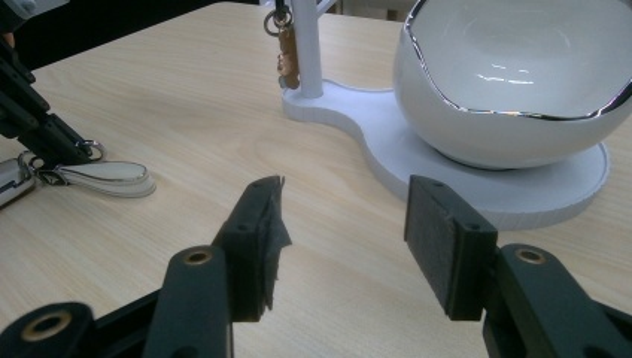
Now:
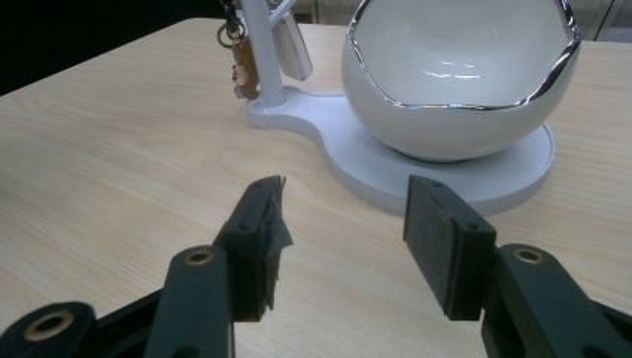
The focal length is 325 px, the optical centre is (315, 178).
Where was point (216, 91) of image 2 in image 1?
[250, 79]
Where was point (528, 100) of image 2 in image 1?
[600, 113]
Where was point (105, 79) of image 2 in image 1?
[137, 59]
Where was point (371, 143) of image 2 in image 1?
[414, 144]
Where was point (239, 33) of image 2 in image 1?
[285, 21]
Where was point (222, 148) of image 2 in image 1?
[258, 138]
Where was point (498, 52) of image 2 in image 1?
[557, 59]
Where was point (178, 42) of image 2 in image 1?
[209, 25]
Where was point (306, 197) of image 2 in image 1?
[346, 195]
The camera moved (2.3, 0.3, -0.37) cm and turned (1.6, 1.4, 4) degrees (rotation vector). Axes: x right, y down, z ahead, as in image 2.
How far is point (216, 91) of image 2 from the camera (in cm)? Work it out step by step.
Match in image 1: (250, 79)
Lens distortion: small
Without the rotation = (250, 79) rotated by (-1.6, -1.4, -4) degrees = (236, 93)
Disparity in x = 236 - 216 = 20 px
Pixels from centre = 236 - 315 = -79 px
Depth = (focal length · move right - pixels from centre · move ahead) / disparity = (325 · 2.3 - (-79) · (-0.37)) / 20 = (747.5 - 29.23) / 20 = 718.27 / 20 = 35.9 cm
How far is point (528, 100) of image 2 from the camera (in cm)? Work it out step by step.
Match in image 1: (600, 113)
Lens distortion: small
Without the rotation = (600, 113) rotated by (-1.6, -1.4, -4) degrees = (580, 105)
Disparity in x = 580 - 528 = 52 px
Pixels from centre = 580 - 315 = 265 px
Depth = (focal length · move right - pixels from centre · move ahead) / disparity = (325 · 2.3 - 265 · (-0.37)) / 52 = (747.5 - (-98.05)) / 52 = 845.55 / 52 = 16.3 cm
